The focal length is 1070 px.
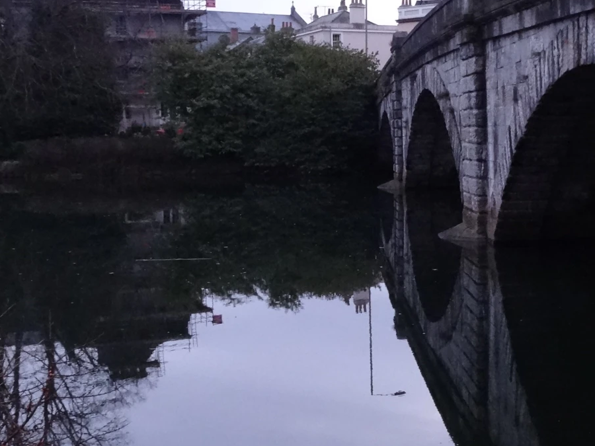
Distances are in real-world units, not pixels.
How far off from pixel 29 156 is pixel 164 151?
395 cm

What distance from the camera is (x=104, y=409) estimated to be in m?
7.61

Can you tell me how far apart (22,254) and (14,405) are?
456 inches

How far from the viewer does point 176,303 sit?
11916 mm

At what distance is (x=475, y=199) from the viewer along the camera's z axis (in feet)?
46.5

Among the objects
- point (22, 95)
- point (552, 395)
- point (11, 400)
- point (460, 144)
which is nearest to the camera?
point (11, 400)

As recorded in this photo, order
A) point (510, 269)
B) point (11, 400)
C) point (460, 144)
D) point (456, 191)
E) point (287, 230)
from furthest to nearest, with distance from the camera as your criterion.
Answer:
point (456, 191), point (287, 230), point (460, 144), point (510, 269), point (11, 400)

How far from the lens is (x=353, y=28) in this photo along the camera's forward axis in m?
57.2

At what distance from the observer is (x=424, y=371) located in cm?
879

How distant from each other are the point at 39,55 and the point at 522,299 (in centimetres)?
2417

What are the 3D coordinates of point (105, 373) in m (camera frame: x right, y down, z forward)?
(-1.51, 1.19, 8.73)

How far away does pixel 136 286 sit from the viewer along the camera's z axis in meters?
12.9

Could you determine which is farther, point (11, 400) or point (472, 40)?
point (472, 40)

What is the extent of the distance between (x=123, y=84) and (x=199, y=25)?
17.3 m

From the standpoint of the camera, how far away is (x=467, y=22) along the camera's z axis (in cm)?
1329

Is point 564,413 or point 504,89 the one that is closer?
point 564,413

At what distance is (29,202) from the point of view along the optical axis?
25.8 meters

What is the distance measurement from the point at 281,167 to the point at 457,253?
17909 millimetres

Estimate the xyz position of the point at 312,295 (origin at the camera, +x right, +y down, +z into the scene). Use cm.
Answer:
(18, 84, 1248)

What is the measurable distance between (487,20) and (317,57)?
18802 millimetres

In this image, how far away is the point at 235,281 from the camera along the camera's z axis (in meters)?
13.5

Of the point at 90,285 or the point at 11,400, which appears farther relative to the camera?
the point at 90,285

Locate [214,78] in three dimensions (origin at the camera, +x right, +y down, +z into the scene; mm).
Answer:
(-2395, -4240, 31535)
